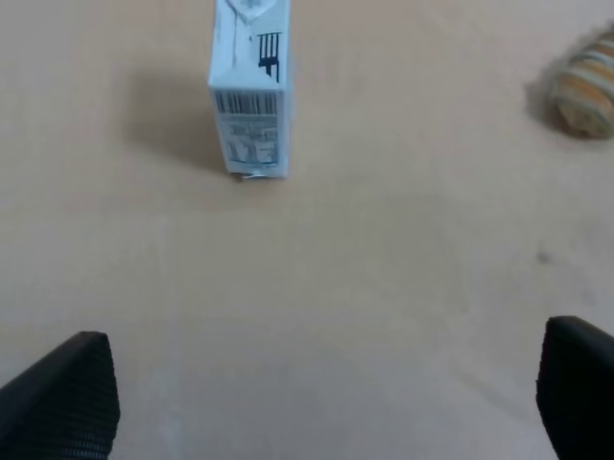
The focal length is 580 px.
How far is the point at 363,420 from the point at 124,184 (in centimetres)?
21.9

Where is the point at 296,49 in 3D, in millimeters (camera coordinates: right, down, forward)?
(-6, -148, 466)

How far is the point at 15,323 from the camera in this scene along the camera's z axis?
32.8 cm

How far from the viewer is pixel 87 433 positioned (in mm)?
108

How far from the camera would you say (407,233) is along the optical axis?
36.5 cm

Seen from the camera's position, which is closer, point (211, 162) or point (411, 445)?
point (411, 445)

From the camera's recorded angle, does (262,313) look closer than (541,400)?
No

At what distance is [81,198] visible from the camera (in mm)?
382

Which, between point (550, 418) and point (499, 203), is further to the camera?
point (499, 203)

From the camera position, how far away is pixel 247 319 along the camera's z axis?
0.330 m

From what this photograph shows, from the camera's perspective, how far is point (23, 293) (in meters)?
0.340

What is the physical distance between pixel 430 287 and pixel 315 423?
0.346 feet

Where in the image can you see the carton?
(250,97)

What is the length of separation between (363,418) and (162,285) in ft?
0.455

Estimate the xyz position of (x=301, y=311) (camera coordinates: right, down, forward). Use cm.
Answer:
(-0.2, 4.5, 33.3)

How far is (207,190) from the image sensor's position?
385mm

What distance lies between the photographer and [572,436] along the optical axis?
10.4 cm
